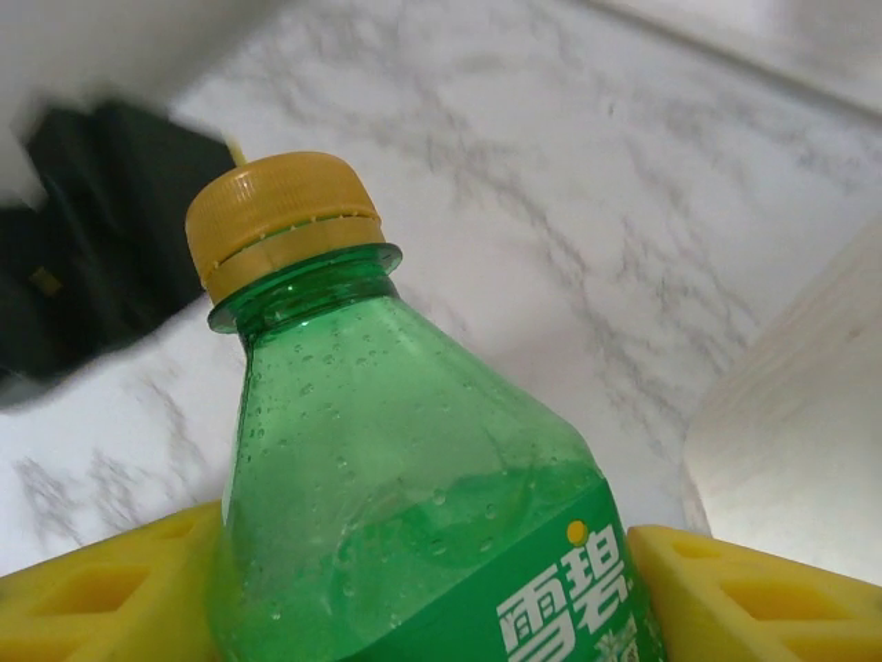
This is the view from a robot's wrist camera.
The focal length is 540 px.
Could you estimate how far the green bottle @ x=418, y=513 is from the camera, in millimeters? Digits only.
62

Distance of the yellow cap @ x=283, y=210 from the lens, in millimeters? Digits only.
80

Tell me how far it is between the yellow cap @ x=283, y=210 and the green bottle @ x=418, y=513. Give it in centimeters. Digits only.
4.8

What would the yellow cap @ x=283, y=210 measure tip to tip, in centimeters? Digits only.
2.8

